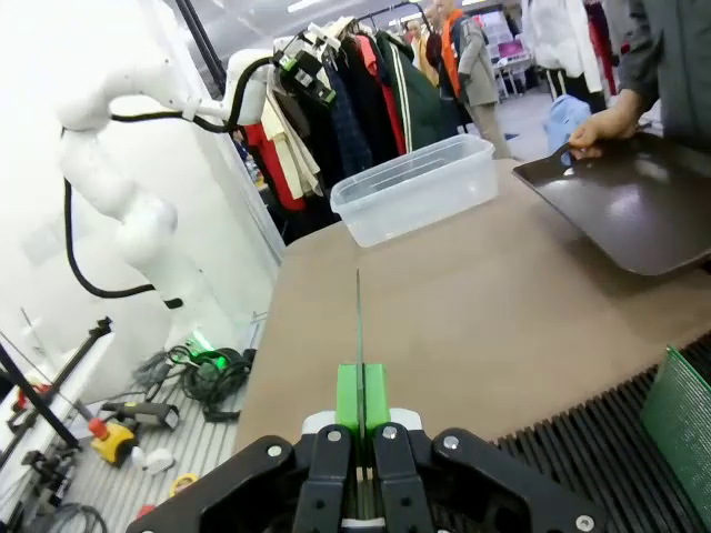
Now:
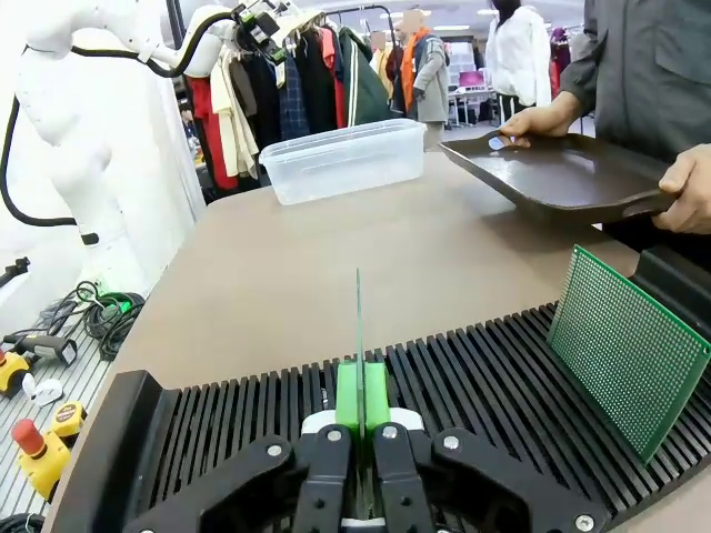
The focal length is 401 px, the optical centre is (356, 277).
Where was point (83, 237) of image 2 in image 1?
[166, 302]
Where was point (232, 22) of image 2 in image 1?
[272, 66]
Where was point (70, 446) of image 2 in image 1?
hidden
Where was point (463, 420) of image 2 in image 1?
hidden
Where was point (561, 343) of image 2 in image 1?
[653, 423]
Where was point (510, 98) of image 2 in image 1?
[557, 71]
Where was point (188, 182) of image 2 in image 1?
[256, 210]
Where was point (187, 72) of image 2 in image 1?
[238, 123]
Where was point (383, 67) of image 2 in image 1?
[423, 55]
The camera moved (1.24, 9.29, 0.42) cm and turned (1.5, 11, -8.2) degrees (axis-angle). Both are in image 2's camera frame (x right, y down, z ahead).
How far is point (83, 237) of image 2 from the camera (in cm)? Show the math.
Match in image 1: (166, 302)
Lens distortion: too large to triangulate
Estimated depth ≈ 73.8 cm
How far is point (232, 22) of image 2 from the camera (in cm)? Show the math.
Match in image 1: (272, 66)
Lens distortion: too large to triangulate
Estimated depth ≈ 72.5 cm
